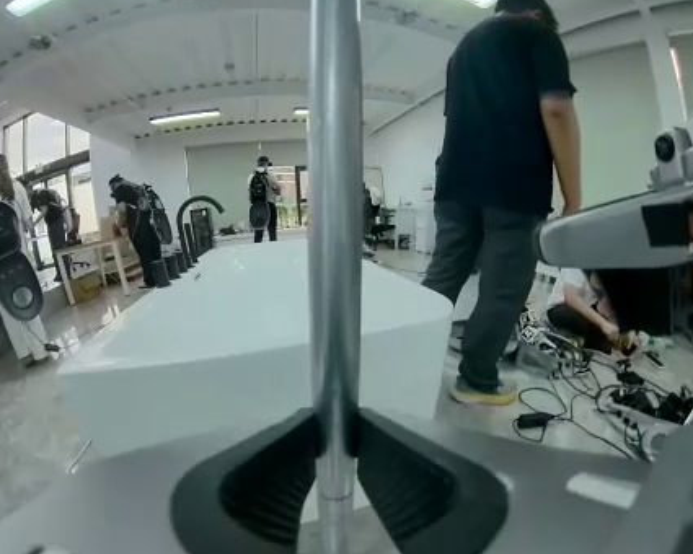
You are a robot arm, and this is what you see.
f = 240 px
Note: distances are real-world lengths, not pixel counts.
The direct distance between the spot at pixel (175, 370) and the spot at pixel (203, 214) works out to 211.2 inches.
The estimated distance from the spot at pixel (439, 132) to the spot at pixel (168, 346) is 174.5 inches.
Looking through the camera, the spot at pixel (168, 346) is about 12.8 inches away.
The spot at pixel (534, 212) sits 25.5 inches from the camera.
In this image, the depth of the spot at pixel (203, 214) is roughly 183.0 inches.
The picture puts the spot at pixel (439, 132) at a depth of 140.7 inches.
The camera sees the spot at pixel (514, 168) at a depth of 25.2 inches.
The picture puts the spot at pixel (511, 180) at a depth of 25.8 inches.
